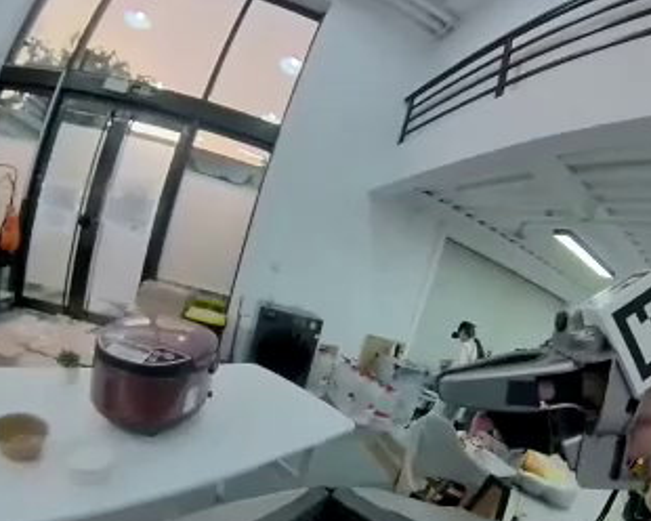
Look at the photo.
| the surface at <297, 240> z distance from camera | 3.65 metres. |
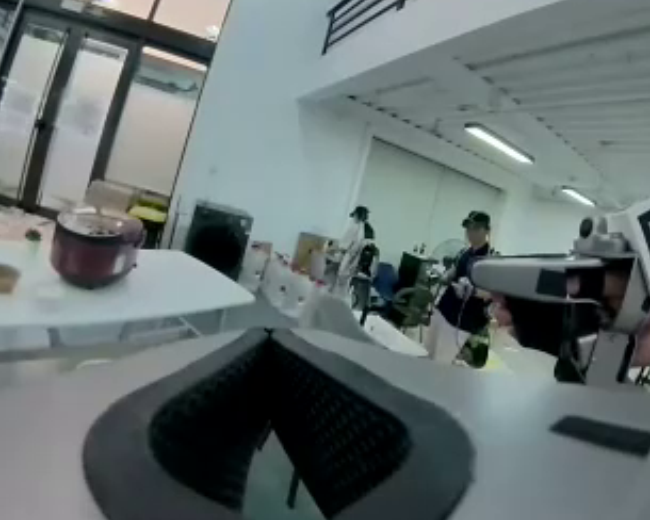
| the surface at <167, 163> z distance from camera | 3.60 metres. |
